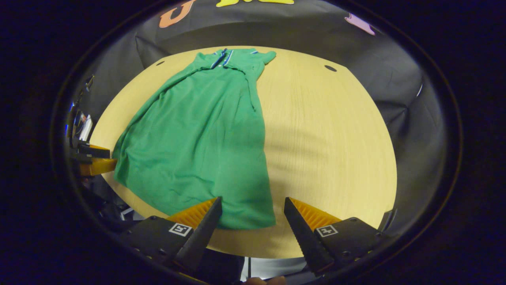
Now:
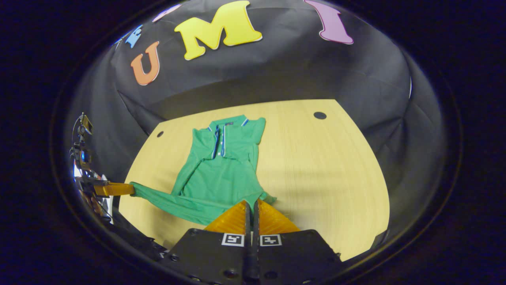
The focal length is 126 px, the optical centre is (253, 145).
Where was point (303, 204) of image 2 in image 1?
[310, 119]
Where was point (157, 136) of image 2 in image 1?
[156, 65]
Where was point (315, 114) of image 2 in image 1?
[326, 66]
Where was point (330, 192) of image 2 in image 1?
[340, 119]
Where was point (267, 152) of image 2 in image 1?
[273, 72]
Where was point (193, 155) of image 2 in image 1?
[190, 67]
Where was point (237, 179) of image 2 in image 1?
[233, 82]
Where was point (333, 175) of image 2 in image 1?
[342, 107]
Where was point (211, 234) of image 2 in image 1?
on the gripper
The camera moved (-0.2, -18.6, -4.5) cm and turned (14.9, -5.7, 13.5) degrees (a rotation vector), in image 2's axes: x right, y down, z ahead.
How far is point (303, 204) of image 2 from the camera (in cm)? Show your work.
Same point in image 1: (310, 119)
Lens distortion: too large to triangulate
Depth by eye ≈ 25.7 cm
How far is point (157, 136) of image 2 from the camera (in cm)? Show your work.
Same point in image 1: (156, 65)
Lens distortion: too large to triangulate
Depth by eye ≈ 60.6 cm
